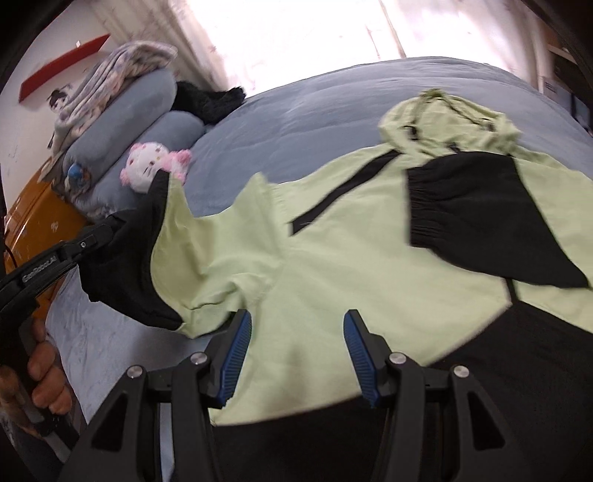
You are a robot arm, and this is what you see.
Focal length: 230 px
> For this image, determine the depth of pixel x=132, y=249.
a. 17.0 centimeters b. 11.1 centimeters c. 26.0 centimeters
a
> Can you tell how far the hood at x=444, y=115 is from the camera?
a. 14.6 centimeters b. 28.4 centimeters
b
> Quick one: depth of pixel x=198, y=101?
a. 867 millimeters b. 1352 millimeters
a
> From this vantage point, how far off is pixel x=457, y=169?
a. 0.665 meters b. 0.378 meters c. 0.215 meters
c
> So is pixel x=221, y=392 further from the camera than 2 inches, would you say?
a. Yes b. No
a
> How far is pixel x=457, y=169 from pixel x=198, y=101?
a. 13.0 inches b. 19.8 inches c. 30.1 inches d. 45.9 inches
d
